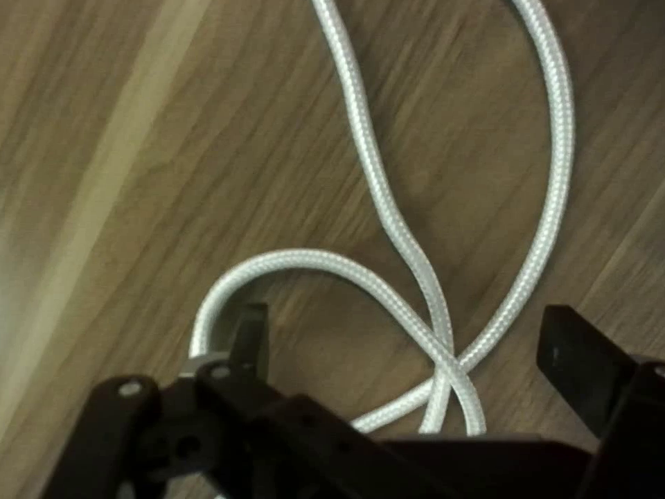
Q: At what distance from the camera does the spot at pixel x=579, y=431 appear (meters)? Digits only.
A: 0.187
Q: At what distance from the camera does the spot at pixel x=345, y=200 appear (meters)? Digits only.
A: 0.165
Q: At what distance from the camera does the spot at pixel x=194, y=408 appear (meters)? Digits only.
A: 0.110
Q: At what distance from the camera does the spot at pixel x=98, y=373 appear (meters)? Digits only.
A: 0.172
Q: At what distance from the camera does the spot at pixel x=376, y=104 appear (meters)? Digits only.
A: 0.160
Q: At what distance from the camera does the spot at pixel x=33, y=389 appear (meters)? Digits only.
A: 0.172
